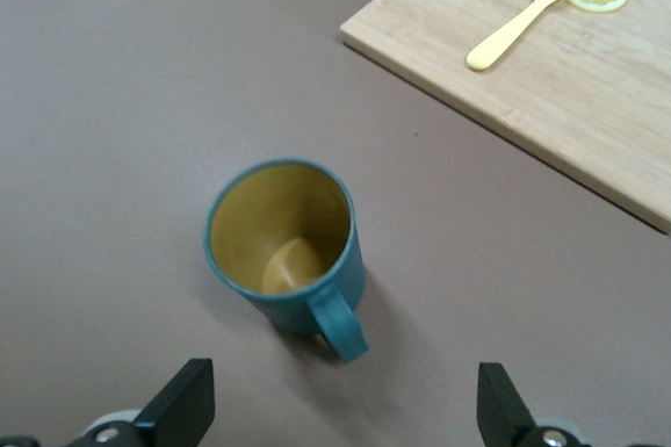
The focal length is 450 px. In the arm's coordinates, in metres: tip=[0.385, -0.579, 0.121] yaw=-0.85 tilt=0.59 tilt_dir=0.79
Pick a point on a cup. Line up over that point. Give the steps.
Cup: at (288, 245)
Where the gripper would land: (371, 416)
Gap right in the picture ≈ -0.058 m
Gap up in the picture ≈ 0.113 m
Picture right, in the arm's axes = (cos(yaw), sin(yaw)) = (cos(-0.85), sin(-0.85)) = (0.660, -0.751)
Picture up, in the arm's axes = (-sin(yaw), cos(yaw)) = (0.751, 0.660)
Move = gap right · picture right + gap up · picture up = -0.058 · (0.660, -0.751) + 0.113 · (0.751, 0.660) = (0.047, 0.118) m
Goal = tip + move = (0.385, -0.579) + (0.047, 0.118) = (0.432, -0.461) m
Length of the move = √(0.047² + 0.118²) = 0.127 m
Lined up to begin with (within 0.02 m)? 0.127 ≥ 0.02, so no
